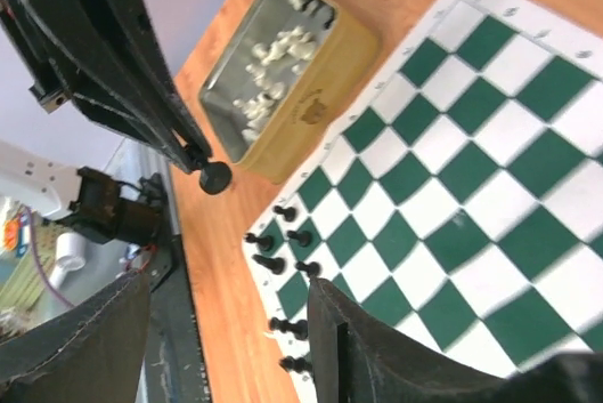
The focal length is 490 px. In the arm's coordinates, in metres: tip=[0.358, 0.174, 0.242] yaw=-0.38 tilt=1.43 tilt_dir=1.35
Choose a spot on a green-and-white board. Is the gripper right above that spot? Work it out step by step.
Green-and-white board: at (511, 192)
Going straight down, the gripper lands at: (530, 375)
Error right in the picture: about 0.019 m, ignoring height (the point only appears left of the landing spot because of the viewpoint)
Error up in the picture: about 0.115 m
Picture right, in the arm's axes = (cos(yaw), sin(yaw)) = (cos(-0.38), sin(-0.38)) = (0.929, -0.371)
Picture up, in the arm's axes = (-sin(yaw), cos(yaw)) = (0.371, 0.929)
Move = error right * picture right + error up * picture up = 0.019 * (0.929, -0.371) + 0.115 * (0.371, 0.929) = (0.060, 0.100) m
Target = tip + move = (0.358, 0.174) + (0.060, 0.100) = (0.418, 0.274) m
Distance to move = sqrt(0.060^2 + 0.100^2) = 0.117 m
Lined up (within 0.02 m)? 0.117 >= 0.02, so no
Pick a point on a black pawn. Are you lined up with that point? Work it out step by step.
Black pawn: at (269, 262)
Going straight down, the gripper lands at: (530, 375)
Error right in the picture: about -0.205 m
Error up in the picture: about 0.136 m
Picture right, in the arm's axes = (cos(yaw), sin(yaw)) = (cos(-0.38), sin(-0.38)) = (0.929, -0.371)
Picture up, in the arm's axes = (-sin(yaw), cos(yaw)) = (0.371, 0.929)
Move = error right * picture right + error up * picture up = -0.205 * (0.929, -0.371) + 0.136 * (0.371, 0.929) = (-0.140, 0.202) m
Target = tip + move = (0.358, 0.174) + (-0.140, 0.202) = (0.218, 0.376) m
Distance to move = sqrt((-0.140)^2 + 0.202^2) = 0.246 m
Lined up (within 0.02 m)? 0.246 >= 0.02, so no
